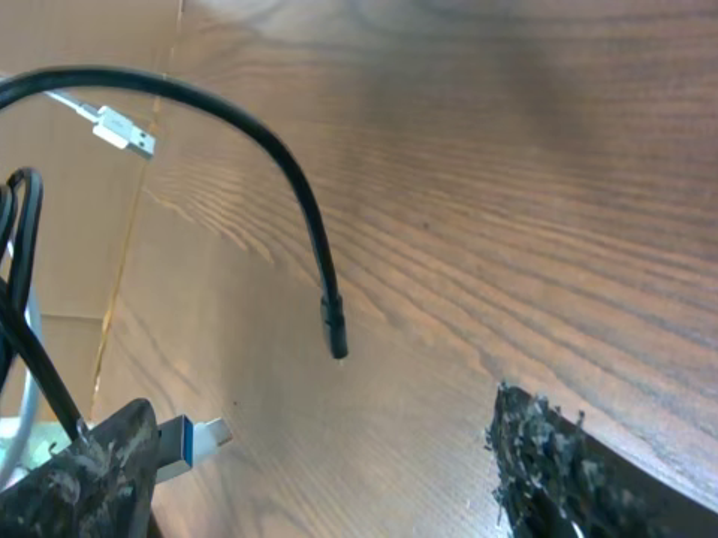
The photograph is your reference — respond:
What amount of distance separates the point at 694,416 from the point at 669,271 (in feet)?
0.203

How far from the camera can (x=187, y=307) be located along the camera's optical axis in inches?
24.19

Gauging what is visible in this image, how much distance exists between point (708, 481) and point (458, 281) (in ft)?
0.495

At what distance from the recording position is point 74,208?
795mm

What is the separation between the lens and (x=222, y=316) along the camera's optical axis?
543 mm

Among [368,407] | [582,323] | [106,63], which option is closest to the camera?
[582,323]

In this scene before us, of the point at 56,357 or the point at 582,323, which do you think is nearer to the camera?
the point at 582,323

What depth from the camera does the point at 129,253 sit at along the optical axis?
0.841 m

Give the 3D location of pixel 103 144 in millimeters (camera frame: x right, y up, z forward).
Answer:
(-441, 216, 797)

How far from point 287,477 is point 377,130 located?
29.9 centimetres

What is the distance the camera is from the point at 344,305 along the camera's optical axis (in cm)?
38.7

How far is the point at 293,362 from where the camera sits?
1.401 feet

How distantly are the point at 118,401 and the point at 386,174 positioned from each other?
651 millimetres

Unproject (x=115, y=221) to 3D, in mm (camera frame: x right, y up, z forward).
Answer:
(-441, 86, 842)

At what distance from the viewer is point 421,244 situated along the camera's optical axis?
33.7 cm

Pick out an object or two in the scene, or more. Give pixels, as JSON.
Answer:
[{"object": "blue-tipped plug", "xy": [198, 438]}, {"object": "white plug", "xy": [123, 135]}]

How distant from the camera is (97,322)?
34.26 inches

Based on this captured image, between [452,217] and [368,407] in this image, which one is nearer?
[452,217]
